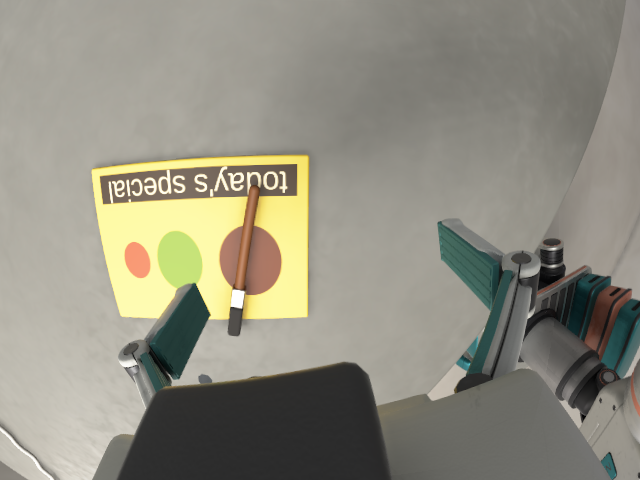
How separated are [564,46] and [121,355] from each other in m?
0.623

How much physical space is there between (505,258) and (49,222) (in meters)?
0.476

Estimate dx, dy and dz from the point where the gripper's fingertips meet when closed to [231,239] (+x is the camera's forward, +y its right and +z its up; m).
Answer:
(0.160, -0.098, 0.019)

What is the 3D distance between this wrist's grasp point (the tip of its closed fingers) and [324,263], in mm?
192

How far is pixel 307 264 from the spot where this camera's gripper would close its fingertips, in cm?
18.4

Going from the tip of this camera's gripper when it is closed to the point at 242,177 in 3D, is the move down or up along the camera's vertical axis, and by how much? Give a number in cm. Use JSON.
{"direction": "up", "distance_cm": 8.4}

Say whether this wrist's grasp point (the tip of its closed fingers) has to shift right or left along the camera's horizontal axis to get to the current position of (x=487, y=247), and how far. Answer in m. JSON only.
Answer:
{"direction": "right", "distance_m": 0.075}

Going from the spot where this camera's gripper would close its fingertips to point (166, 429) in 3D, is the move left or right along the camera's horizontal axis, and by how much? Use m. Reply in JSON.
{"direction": "left", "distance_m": 0.017}

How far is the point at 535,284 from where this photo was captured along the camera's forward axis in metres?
0.100

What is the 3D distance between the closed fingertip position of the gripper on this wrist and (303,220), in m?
0.170

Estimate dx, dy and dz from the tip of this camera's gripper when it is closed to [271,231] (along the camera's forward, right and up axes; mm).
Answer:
(164, -52, 28)

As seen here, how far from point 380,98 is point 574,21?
41.3cm

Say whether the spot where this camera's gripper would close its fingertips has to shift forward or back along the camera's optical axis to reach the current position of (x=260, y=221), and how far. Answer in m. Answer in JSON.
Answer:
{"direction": "forward", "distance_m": 0.158}

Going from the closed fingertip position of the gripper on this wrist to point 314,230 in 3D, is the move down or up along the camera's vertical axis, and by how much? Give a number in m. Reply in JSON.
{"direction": "up", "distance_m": 0.029}

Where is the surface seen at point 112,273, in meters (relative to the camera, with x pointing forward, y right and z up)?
(0.325, -0.264, -0.043)

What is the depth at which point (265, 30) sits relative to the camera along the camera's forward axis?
0.267 metres

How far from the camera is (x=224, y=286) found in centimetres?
35.0

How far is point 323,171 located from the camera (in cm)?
32.7

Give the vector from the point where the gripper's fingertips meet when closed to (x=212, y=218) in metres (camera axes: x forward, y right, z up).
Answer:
(0.150, -0.117, 0.042)

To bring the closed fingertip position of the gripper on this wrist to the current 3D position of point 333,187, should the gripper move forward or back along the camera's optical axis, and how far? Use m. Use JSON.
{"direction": "forward", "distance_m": 0.163}
